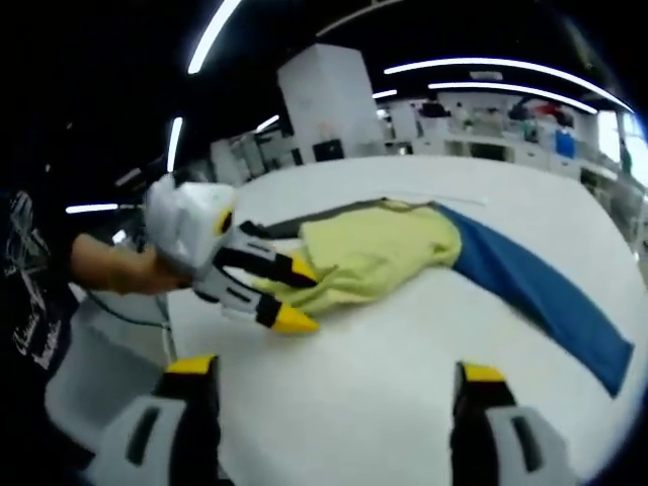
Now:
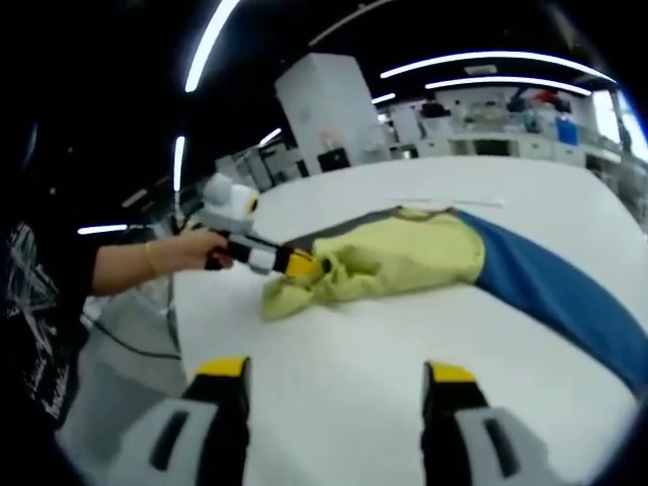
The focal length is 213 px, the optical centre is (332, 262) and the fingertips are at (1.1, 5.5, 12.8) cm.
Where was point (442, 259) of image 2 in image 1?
[422, 248]
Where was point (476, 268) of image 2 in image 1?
[453, 257]
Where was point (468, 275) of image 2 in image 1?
[445, 263]
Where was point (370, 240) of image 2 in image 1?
[353, 227]
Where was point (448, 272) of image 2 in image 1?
[426, 261]
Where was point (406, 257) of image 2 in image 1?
[388, 246]
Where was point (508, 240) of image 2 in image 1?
[485, 234]
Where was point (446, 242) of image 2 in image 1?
[425, 233]
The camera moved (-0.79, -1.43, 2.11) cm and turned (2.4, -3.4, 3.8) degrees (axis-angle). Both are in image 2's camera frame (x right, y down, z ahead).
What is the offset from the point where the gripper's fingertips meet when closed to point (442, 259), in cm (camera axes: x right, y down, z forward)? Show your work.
In image 1: (422, 248)
Lens distortion: small
Corrected for the turn = (422, 248) rotated by (-2.4, 3.4, -3.8) degrees = (436, 250)
Shift in y = 250 − 259 = -9 px, too small to triangulate
Depth by eye ≈ 21.9 cm
Right of the camera ≈ 12.6 cm
Down from the camera ≈ -0.3 cm
From the fingertips = (right, down, depth) − fingertips = (12.6, -0.3, 21.9) − (1.1, 5.5, 12.8) = (11.5, -5.8, 9.1) cm
Would the fingertips close on that exact spot? no
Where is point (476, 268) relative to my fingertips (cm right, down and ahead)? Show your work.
In image 1: (453, 257)
Lens distortion: too large to triangulate
Depth by eye ≈ 20.1 cm
Right of the camera ≈ 16.3 cm
Down from the camera ≈ 0.7 cm
From the fingertips = (right, down, depth) − fingertips = (16.3, 0.7, 20.1) − (1.1, 5.5, 12.8) = (15.2, -4.8, 7.3) cm
Would the fingertips close on that exact spot? no
